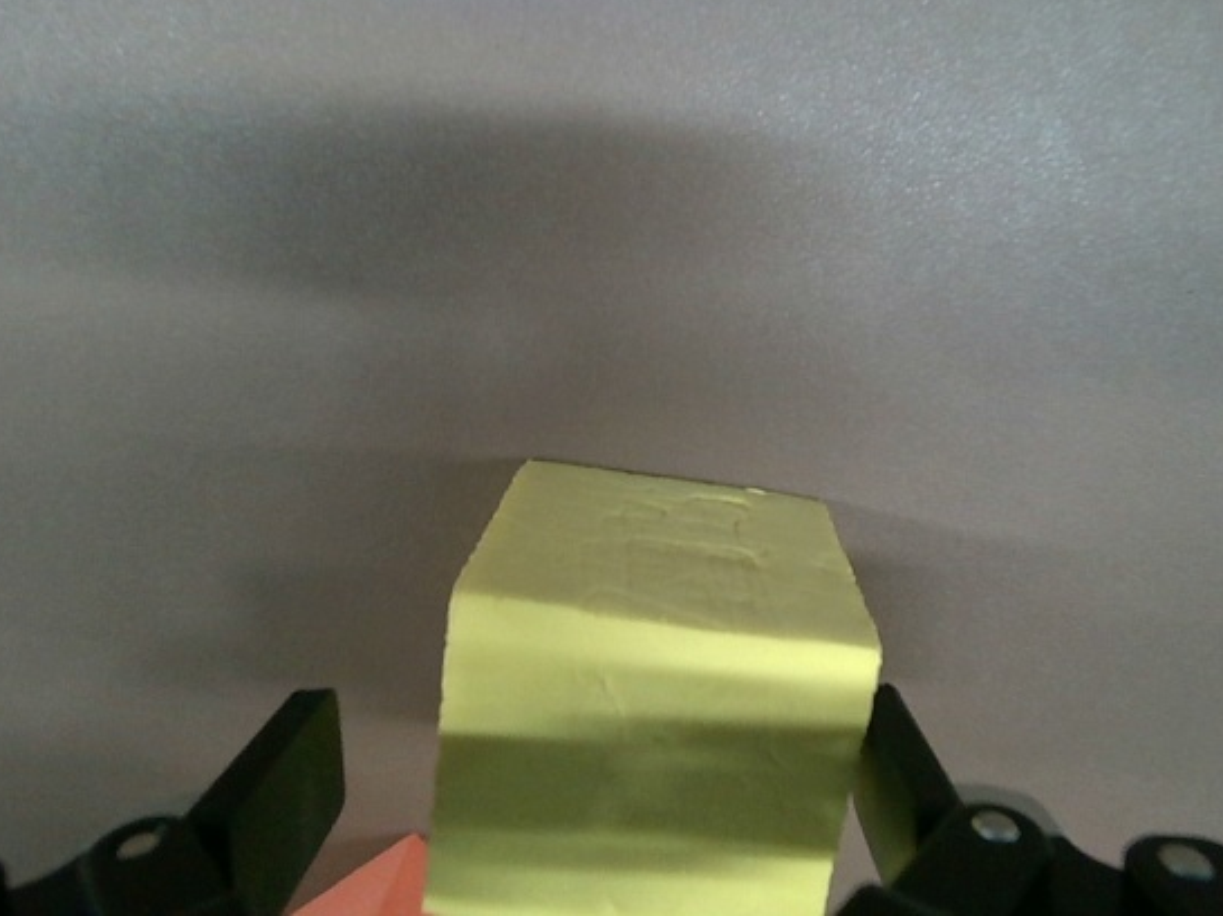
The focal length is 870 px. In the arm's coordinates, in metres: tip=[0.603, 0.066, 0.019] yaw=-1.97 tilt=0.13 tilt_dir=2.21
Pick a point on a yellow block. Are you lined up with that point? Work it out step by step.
Yellow block: pixel (661, 646)
Spot straight below the gripper: (597, 697)
Error right in the picture ≈ 0.014 m
Error up in the picture ≈ 0.034 m
Picture right, in the arm's axes = (cos(yaw), sin(yaw)) = (cos(-1.97), sin(-1.97)) = (-0.389, -0.921)
Picture up, in the arm's axes = (-sin(yaw), cos(yaw)) = (0.921, -0.389)
Move = error right · picture right + error up · picture up = 0.014 · (-0.389, -0.921) + 0.034 · (0.921, -0.389) = (0.026, -0.026) m
New position = tip + move = (0.603, 0.066) + (0.026, -0.026) = (0.629, 0.040) m
Length of the move = √(0.026² + (-0.026)²) = 0.037 m
Lined up (within 0.02 m)? 0.037 ≥ 0.02, so no
